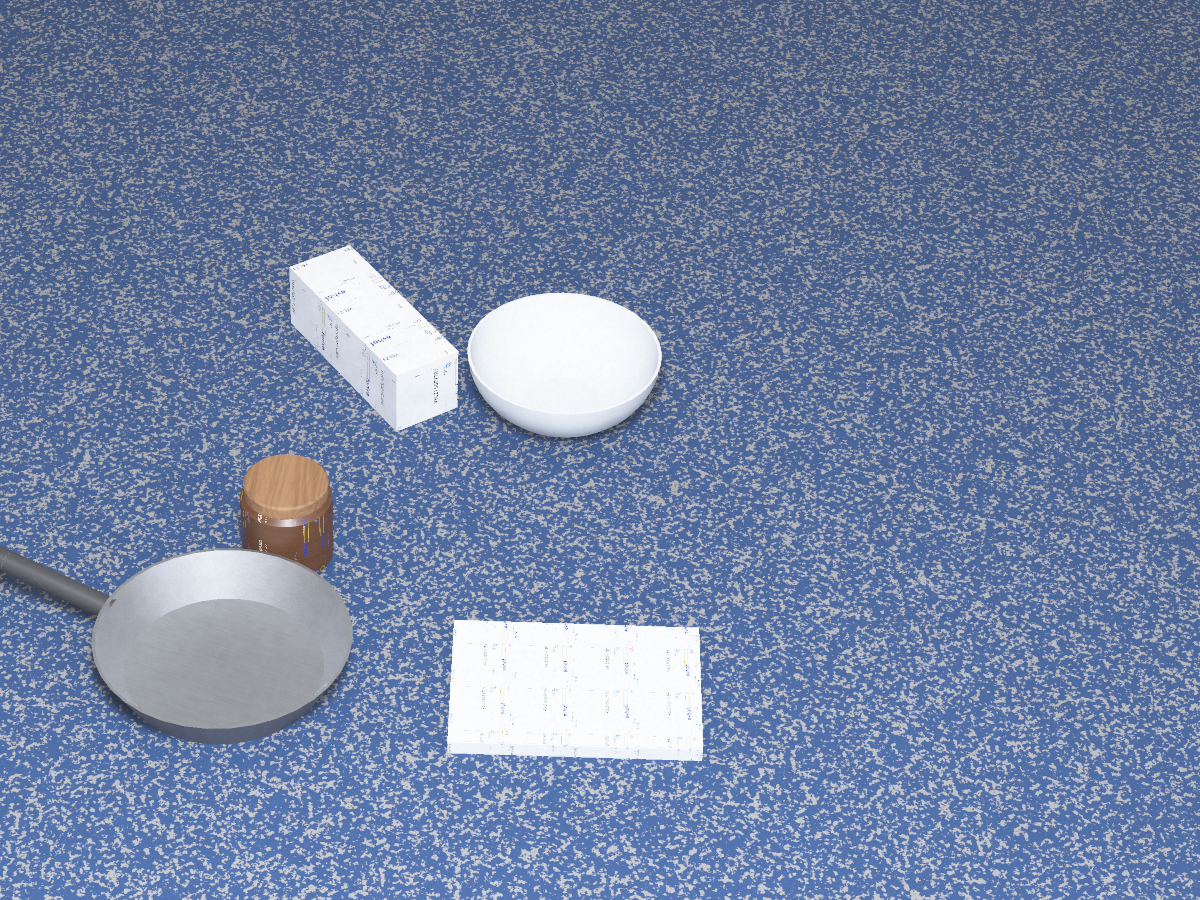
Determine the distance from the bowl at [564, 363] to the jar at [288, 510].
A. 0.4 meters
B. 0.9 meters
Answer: A.
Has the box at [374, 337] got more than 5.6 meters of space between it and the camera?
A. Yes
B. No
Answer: B.
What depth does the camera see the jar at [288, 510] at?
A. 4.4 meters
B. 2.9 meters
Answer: B.
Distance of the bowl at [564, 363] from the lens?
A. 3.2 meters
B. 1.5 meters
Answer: A.
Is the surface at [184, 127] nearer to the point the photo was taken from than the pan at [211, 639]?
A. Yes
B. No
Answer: B.
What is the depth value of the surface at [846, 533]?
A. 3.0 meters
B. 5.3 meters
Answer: A.
